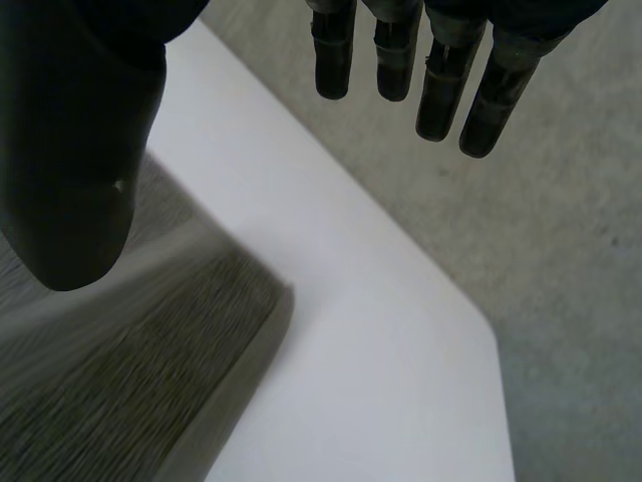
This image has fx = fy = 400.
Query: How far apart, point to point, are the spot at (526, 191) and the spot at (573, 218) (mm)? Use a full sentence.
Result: distance from the spot at (526, 191) to the spot at (573, 218) is roughly 74 millimeters
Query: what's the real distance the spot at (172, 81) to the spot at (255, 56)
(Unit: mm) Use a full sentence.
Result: Taking depth into account, the spot at (172, 81) and the spot at (255, 56) are 247 millimeters apart.
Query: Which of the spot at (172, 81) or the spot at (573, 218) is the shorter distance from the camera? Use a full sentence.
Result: The nearer to the camera, of the spot at (172, 81) and the spot at (573, 218), is the spot at (172, 81).
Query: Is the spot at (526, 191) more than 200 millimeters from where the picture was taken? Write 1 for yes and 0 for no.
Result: 1
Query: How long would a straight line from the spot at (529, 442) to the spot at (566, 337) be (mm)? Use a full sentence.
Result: The 3D distance between the spot at (529, 442) and the spot at (566, 337) comes to 217 millimeters.
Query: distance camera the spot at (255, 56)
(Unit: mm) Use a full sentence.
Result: From the lens, the spot at (255, 56) is about 630 millimeters away.
